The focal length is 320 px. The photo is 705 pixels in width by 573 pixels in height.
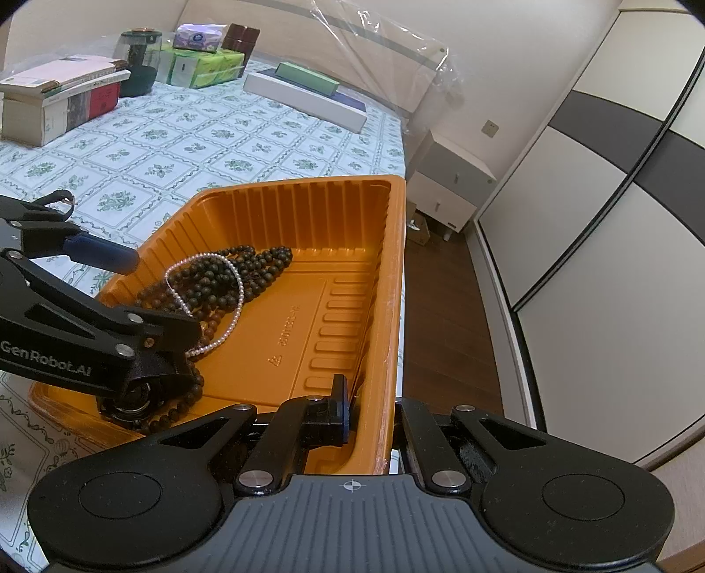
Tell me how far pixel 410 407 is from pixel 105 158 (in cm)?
49.8

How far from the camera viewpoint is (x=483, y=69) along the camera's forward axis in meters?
1.37

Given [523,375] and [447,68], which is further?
[447,68]

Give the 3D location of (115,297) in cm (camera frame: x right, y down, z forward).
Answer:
(-16.9, -0.5, 19.1)

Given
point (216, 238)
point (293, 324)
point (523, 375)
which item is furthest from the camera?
point (523, 375)

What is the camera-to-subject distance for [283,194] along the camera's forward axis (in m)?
0.29

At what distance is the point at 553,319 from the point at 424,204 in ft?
2.98

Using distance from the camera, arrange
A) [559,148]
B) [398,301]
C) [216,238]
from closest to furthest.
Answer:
[398,301], [216,238], [559,148]

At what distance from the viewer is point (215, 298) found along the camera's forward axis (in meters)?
0.24

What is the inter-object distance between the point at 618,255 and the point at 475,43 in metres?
1.33

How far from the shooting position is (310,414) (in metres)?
0.10

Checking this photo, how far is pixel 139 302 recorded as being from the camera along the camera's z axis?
8.14 inches

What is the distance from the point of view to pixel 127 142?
1.233 ft

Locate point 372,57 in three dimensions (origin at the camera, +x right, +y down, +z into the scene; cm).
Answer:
(10.5, -128.7, 136.2)

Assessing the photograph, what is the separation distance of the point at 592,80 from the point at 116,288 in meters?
2.09

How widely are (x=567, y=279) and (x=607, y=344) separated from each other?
1.182 ft

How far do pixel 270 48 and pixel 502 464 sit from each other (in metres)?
1.99

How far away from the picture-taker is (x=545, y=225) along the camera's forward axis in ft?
4.23

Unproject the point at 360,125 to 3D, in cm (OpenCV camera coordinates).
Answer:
(2.2, -47.7, 78.9)

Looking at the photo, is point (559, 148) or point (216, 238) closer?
point (216, 238)

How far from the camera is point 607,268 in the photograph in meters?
0.89

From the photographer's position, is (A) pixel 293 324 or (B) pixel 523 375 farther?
(B) pixel 523 375

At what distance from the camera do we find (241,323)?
0.23m
